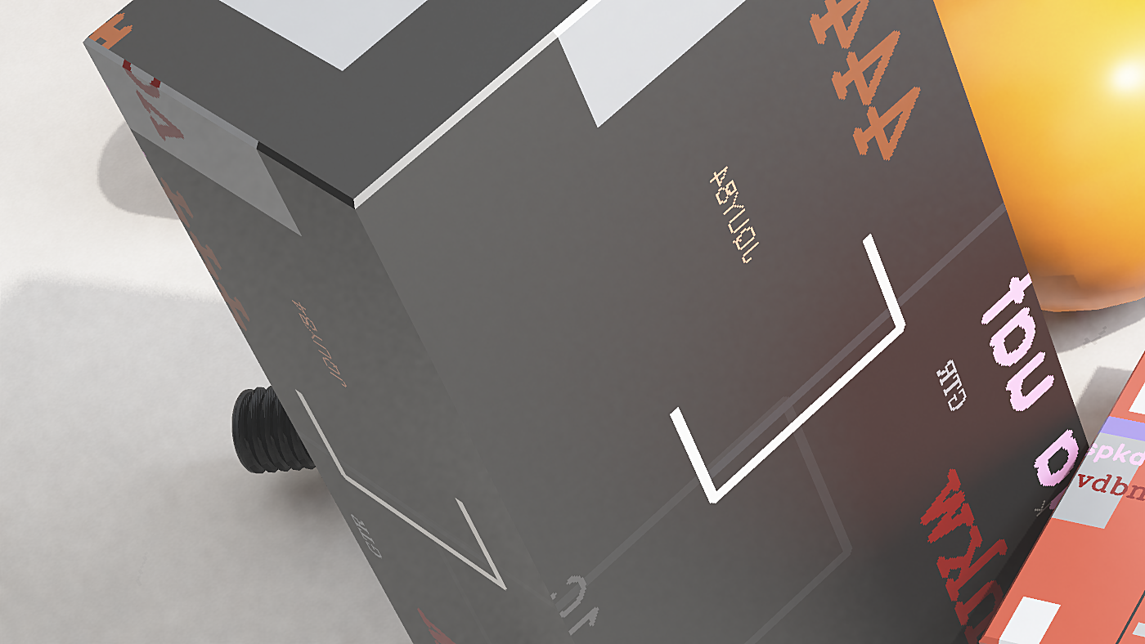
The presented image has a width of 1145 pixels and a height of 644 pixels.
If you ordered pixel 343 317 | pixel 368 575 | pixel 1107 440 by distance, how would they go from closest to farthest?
pixel 343 317 < pixel 1107 440 < pixel 368 575

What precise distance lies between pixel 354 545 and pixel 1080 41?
16.1cm

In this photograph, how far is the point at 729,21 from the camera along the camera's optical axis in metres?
0.547

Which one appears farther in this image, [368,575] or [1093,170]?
[368,575]

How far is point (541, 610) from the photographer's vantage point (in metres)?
0.578

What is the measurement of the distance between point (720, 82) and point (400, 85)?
0.159 feet

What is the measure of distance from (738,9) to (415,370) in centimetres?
6.7

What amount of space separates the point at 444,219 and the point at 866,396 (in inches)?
3.80

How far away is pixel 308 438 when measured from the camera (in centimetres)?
61.4

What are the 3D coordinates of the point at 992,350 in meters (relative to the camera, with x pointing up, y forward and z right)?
(-0.004, 0.612, 0.065)

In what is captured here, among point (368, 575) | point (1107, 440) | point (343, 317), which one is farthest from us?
point (368, 575)

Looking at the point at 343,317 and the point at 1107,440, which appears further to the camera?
the point at 1107,440

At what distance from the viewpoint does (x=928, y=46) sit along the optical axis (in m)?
0.575

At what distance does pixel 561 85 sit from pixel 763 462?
0.083m

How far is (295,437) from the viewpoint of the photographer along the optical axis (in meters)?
0.710

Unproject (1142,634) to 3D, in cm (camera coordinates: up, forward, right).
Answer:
(-4.7, 60.0, 8.6)

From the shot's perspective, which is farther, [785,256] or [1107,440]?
[1107,440]

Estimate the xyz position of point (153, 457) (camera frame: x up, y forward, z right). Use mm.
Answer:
(-25, 742, -79)

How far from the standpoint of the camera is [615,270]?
55.2 cm

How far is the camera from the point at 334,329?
562 millimetres

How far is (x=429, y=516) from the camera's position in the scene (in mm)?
591

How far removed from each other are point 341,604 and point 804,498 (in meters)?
0.130

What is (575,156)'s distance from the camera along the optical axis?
0.538m
